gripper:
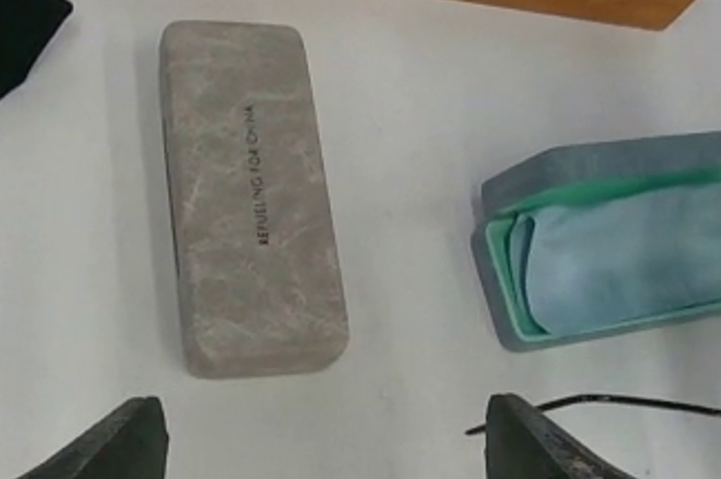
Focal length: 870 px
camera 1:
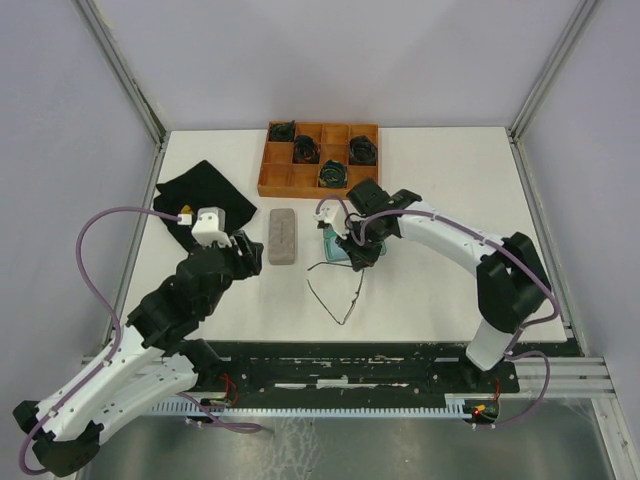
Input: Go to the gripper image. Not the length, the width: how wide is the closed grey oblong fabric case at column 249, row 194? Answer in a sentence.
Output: I'd estimate 2.7 inches.
